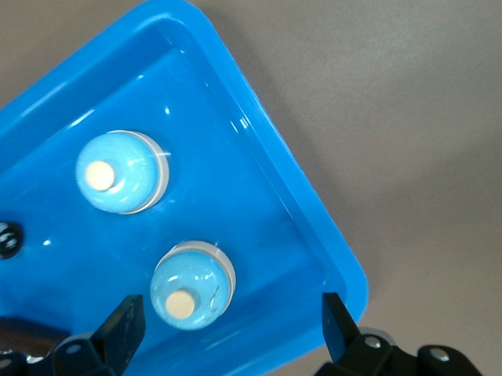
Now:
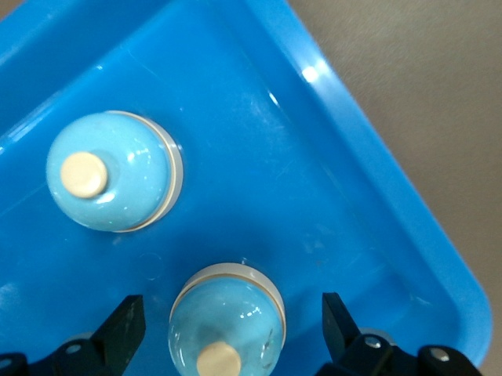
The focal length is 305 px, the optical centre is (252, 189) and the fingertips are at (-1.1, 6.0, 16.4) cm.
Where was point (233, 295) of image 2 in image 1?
[196, 262]
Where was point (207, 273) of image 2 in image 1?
[182, 246]
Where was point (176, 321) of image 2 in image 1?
[157, 276]
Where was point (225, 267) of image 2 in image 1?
[194, 243]
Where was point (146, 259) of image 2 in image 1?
[141, 234]
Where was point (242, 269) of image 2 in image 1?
[205, 245]
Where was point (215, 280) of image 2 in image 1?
[185, 252]
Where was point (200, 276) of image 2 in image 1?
[177, 248]
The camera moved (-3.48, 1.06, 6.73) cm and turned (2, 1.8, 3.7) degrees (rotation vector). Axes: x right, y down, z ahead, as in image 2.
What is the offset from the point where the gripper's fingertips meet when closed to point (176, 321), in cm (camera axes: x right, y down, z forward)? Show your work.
Match in image 1: (157, 276)
Lens distortion: small
With the camera's turn undone = (157, 276) rotated by (-2, -1.8, -3.7) degrees = (152, 295)
Parallax in y = 295 - 321 = -26 px
Pixels from centre = 295 - 189 = 106 px
Depth = (focal length * move down - pixels from centre * move ahead) / parallax = (305 * 1.06 - 106 * 6.73) / (-26) = (323.3 - 713.38) / (-26) = -390.08 / (-26) = 15.0 cm
Right of the camera = (x - centre x) * depth / focal length = (176 - 252) * 15.0 / 305 = -3.7 cm
Down from the camera = (y - centre y) * depth / focal length = (321 - 189) * 15.0 / 305 = 6.5 cm
Offset = (right, down, depth) - fingertips = (-3.7, 6.5, 15.0) - (-1.1, 6.0, 16.4) = (-2.6, 0.5, -1.4) cm
Between the fingers? maybe
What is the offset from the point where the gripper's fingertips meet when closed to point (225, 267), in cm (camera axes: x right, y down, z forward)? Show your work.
Match in image 1: (194, 243)
Lens distortion: small
With the camera's turn undone = (194, 243) rotated by (-2, -1.8, -3.7) degrees = (188, 258)
Parallax in x = 188 - 225 = -37 px
Pixels from centre = 188 - 252 = -64 px
Depth = (focal length * move right - pixels from centre * move ahead) / parallax = (305 * (-3.48) - (-64) * 6.73) / (-37) = (-1061.4 - (-430.72)) / (-37) = -630.68 / (-37) = 17.0 cm
Right of the camera = (x - centre x) * depth / focal length = (225 - 252) * 17.0 / 305 = -1.5 cm
Down from the camera = (y - centre y) * depth / focal length = (267 - 189) * 17.0 / 305 = 4.3 cm
Offset = (right, down, depth) - fingertips = (-1.5, 4.3, 17.0) - (-1.1, 6.0, 16.4) = (-0.4, -1.7, 0.6) cm
Between the fingers? maybe
